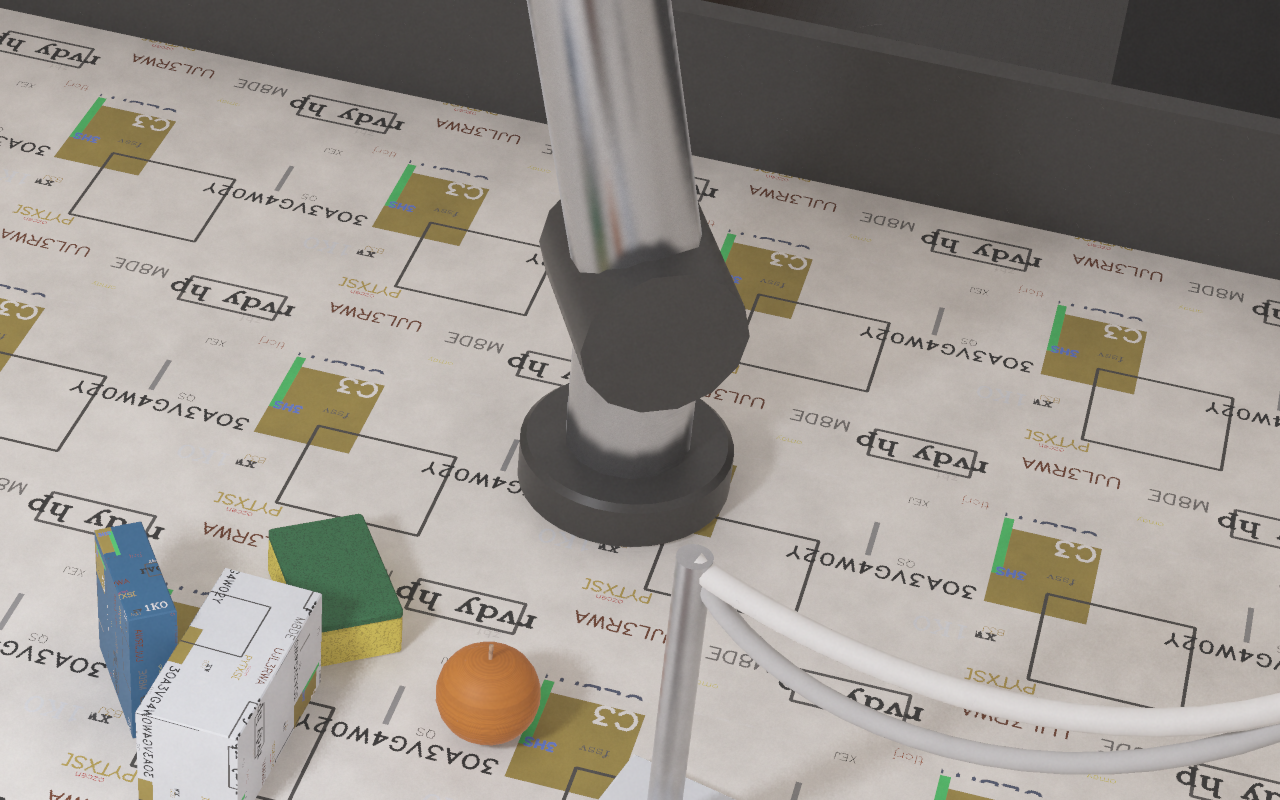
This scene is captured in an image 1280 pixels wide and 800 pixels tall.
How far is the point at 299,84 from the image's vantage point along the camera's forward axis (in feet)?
7.265

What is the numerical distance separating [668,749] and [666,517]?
273 millimetres

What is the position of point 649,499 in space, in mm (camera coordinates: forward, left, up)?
(1829, -6, -61)

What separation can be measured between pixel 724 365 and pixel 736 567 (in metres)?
0.138

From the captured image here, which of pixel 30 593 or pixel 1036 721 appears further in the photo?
pixel 30 593

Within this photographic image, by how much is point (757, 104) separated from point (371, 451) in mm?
430

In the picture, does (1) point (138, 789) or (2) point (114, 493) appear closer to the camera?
(1) point (138, 789)

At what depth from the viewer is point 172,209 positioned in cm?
208.1

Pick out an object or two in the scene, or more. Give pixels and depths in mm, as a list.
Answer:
- sponge (342, 583): 1750 mm

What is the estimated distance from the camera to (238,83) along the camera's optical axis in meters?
2.209

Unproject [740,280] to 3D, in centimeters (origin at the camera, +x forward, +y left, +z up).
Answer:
(207.0, -6.9, 8.3)

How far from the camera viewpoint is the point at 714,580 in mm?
1505

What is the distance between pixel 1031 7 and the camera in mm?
3597

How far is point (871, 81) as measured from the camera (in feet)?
6.914

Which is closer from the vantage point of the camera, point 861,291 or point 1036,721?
point 1036,721

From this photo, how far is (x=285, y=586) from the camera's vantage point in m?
1.690

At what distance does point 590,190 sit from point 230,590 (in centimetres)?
30.4

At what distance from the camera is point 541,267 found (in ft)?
6.768
